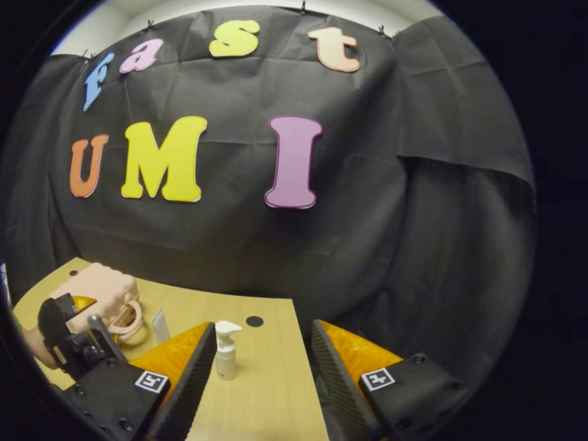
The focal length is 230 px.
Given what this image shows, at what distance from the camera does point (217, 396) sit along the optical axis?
1.158 ft

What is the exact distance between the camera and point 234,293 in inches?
32.32

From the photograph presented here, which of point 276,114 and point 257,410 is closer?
point 257,410

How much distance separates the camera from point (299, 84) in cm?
70.0

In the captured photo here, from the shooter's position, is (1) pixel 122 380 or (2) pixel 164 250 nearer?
(1) pixel 122 380

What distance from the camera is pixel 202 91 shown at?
662 mm

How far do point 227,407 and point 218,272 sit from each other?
54.6cm

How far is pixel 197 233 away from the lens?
0.75 metres

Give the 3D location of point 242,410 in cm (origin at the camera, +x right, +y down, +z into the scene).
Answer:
(-8.9, 45.5, 32.4)

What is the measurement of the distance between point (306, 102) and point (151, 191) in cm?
64.7

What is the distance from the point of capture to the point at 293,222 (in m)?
0.79

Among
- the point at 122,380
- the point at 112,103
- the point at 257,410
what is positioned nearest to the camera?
the point at 122,380

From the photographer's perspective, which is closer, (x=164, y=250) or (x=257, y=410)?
(x=257, y=410)

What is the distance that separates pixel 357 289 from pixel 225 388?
0.65m

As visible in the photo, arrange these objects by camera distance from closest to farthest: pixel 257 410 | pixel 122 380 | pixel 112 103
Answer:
pixel 122 380, pixel 257 410, pixel 112 103

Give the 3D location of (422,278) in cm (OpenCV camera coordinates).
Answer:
(48.2, 22.4, 74.3)

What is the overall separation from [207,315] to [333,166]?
70.1 centimetres

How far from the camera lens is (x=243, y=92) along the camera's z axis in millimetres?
681

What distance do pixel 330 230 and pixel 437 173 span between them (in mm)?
479

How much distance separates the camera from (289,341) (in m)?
0.61

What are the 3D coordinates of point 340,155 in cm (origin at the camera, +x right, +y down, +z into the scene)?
(16.3, -25.5, 76.8)

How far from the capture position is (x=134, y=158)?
2.230 feet

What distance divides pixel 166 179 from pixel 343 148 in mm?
621
